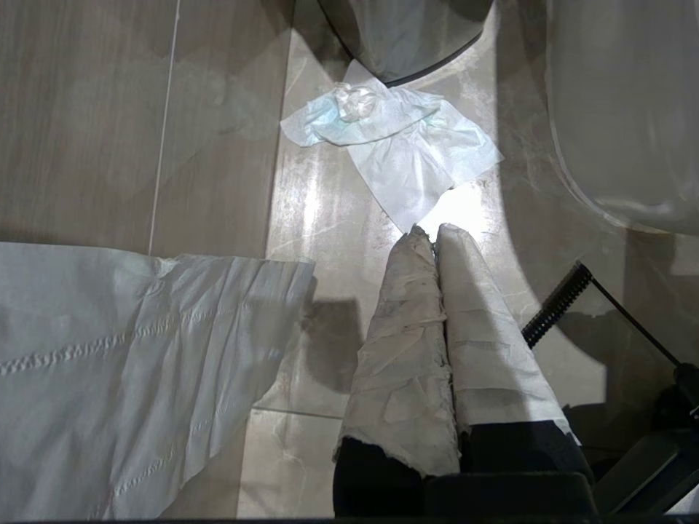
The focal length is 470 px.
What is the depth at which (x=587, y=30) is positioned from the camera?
48.5cm

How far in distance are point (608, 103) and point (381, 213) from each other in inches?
11.13

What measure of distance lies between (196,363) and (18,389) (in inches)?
3.52

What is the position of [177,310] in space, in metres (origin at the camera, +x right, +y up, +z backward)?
(-0.056, -0.016, -0.160)

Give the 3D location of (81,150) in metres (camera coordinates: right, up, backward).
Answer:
(-0.148, 0.062, -0.274)

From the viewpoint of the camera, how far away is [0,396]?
95 millimetres

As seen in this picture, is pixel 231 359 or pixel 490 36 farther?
pixel 490 36

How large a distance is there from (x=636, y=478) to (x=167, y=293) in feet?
1.355

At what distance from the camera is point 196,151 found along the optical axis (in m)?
0.402

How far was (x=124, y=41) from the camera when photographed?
0.294 meters

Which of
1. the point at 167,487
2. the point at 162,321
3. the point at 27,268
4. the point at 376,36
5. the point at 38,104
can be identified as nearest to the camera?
the point at 27,268

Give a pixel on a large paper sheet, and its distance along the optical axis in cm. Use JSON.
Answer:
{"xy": [66, 348], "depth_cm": 11.0}

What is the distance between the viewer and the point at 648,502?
348 mm

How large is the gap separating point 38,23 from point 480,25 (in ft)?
1.578

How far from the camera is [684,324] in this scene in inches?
22.71

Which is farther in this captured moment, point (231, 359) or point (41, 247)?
point (231, 359)

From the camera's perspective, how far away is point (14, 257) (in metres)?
0.094

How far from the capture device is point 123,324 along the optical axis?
130 millimetres
